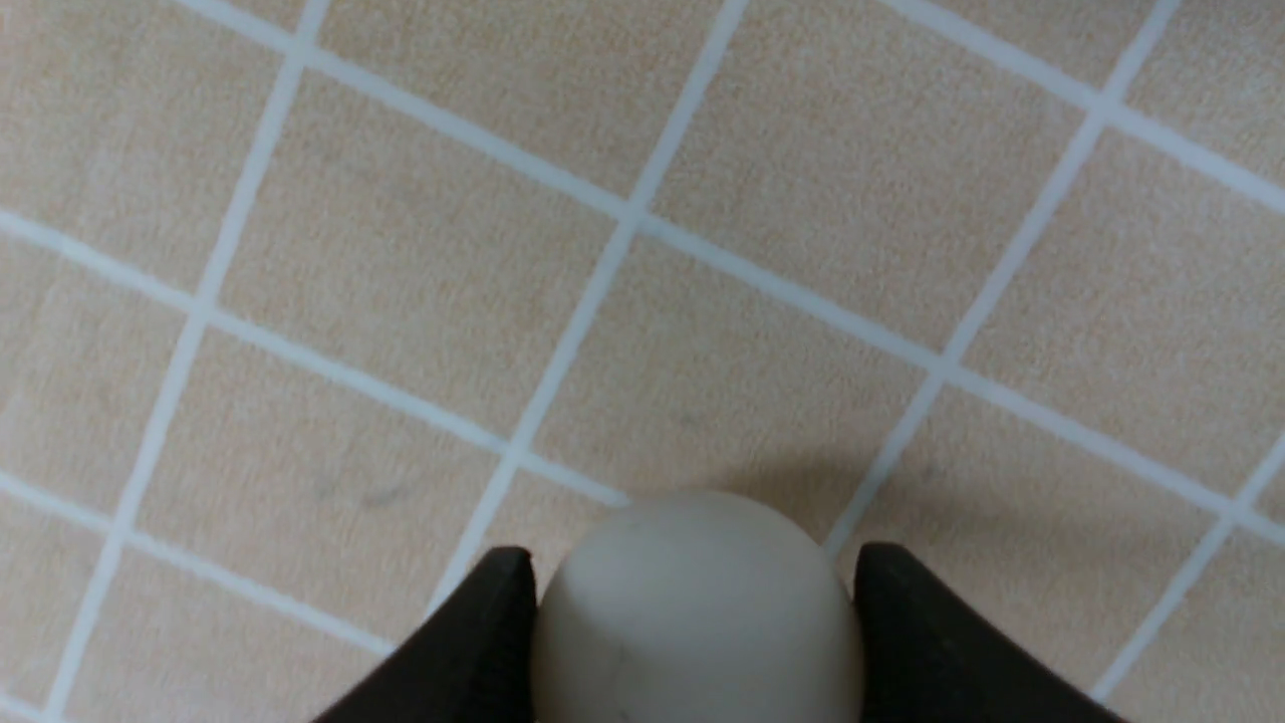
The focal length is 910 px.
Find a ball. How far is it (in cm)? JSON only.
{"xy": [698, 629], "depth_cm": 9.3}
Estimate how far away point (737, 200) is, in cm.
12.1
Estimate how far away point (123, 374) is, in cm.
13.0
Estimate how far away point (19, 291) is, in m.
0.127
